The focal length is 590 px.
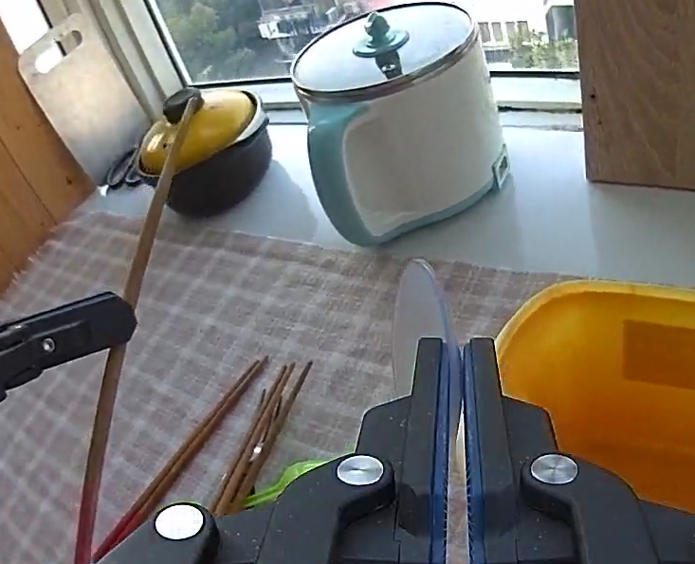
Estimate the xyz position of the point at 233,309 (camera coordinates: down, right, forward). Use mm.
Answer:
(26, -105, 530)

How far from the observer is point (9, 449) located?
19.93 inches

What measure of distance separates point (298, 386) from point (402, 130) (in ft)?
0.699

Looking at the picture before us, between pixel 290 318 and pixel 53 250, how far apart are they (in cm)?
43.2

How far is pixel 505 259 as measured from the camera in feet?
1.511

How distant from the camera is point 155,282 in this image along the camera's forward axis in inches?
23.69

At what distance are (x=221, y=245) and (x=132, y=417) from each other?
206mm

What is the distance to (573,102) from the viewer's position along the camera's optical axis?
0.548 m

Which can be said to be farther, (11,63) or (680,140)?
(11,63)

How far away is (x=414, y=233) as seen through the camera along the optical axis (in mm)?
519

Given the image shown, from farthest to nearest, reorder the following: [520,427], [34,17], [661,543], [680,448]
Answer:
1. [34,17]
2. [680,448]
3. [520,427]
4. [661,543]

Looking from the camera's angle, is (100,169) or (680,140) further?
(100,169)

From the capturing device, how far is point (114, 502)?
0.426 meters

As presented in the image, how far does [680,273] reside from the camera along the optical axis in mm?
387

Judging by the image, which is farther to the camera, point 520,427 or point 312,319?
point 312,319

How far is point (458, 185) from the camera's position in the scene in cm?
48.8

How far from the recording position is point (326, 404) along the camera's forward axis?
0.426 metres

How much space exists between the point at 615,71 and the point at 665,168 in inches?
3.80

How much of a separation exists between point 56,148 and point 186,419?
49.9cm

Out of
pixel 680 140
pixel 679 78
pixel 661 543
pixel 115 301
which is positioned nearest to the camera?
pixel 661 543

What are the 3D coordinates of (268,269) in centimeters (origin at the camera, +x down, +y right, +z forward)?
(-1.1, -7.5, 55.1)

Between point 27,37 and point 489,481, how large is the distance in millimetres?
905

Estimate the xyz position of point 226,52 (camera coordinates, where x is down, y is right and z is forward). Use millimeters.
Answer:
(-328, -188, 801)
